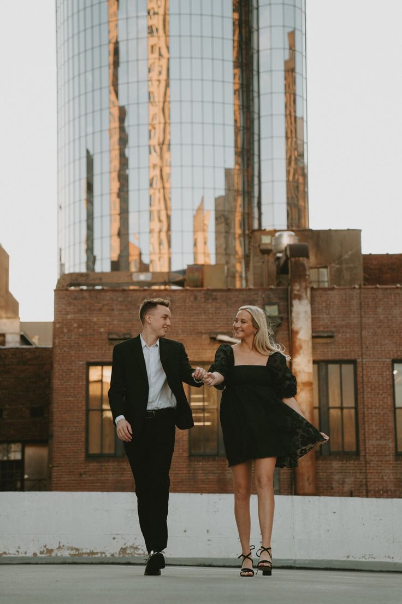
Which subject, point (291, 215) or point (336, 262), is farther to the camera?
point (291, 215)

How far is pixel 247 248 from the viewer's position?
72125mm

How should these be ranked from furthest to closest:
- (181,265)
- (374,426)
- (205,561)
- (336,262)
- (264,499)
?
(181,265) → (336,262) → (374,426) → (205,561) → (264,499)

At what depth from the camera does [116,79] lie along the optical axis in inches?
2921

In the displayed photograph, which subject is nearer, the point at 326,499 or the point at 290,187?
the point at 326,499

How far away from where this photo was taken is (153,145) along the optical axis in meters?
72.6

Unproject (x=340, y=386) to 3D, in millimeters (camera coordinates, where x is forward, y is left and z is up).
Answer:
(22312, -3439, -2079)

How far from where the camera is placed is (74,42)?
3071 inches

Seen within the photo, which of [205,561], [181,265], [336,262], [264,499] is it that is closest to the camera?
[264,499]

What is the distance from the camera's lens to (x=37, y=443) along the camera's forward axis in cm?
3130

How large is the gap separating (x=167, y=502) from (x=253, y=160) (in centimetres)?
6822

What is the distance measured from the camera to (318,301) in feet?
74.0

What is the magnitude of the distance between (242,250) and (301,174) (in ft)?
27.9

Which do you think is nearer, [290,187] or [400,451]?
[400,451]

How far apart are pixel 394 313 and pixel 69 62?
204 feet

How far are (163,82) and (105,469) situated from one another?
2193 inches

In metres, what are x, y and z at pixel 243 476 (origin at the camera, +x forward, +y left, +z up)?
(6.77, -0.32, -1.30)

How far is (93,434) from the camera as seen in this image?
22281 mm

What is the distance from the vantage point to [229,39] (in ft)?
244

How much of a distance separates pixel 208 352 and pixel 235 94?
5462cm

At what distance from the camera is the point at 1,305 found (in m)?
41.1

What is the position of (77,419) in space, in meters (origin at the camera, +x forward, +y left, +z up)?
(22.17, 3.02, -2.87)

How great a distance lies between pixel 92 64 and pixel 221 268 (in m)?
53.3
